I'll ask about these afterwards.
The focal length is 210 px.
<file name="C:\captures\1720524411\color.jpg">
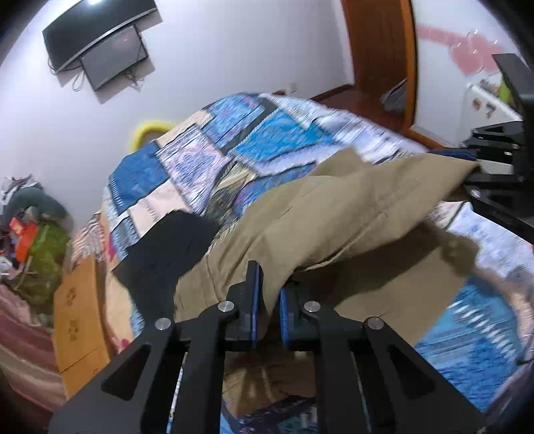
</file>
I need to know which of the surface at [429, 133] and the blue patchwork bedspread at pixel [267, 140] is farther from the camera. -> surface at [429, 133]
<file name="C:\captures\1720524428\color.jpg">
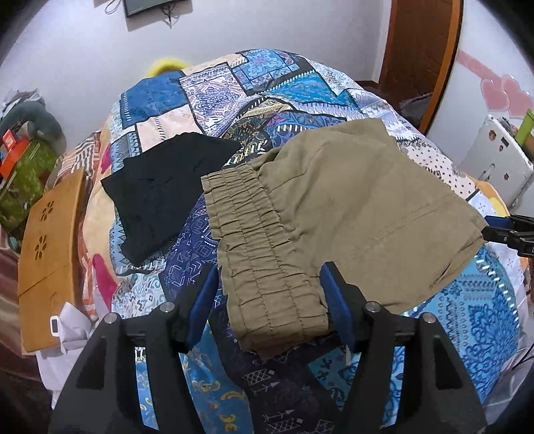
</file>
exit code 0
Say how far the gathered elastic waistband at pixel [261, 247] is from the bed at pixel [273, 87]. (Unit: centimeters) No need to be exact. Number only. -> 57
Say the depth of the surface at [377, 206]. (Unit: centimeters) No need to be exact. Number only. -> 15
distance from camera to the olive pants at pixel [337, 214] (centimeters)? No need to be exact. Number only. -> 15
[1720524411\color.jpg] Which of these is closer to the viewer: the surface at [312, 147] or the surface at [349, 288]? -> surface at [349, 288]
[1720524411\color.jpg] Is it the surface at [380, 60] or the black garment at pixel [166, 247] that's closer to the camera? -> black garment at pixel [166, 247]
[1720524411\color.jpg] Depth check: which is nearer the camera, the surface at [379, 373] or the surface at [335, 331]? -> surface at [379, 373]
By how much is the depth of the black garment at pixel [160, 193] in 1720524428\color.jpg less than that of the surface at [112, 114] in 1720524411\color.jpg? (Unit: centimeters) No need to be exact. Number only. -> 57
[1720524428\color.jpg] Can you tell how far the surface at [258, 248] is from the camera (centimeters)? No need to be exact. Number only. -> 13
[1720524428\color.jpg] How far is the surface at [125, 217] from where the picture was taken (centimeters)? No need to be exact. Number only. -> 30
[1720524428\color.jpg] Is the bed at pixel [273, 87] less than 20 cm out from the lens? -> No.
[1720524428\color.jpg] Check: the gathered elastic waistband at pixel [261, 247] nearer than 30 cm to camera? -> Yes.
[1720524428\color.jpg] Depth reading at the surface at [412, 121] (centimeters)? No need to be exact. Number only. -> 131
